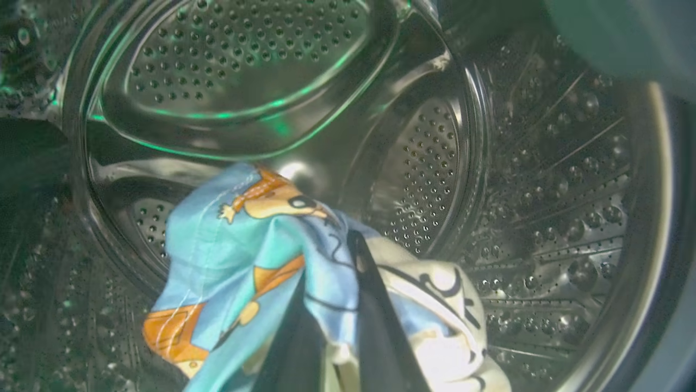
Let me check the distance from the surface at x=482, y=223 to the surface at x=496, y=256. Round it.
Roughly 4 cm.
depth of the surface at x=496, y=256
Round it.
Roughly 33 cm.
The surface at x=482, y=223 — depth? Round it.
Roughly 34 cm.
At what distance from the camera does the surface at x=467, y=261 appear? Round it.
Roughly 36 cm.
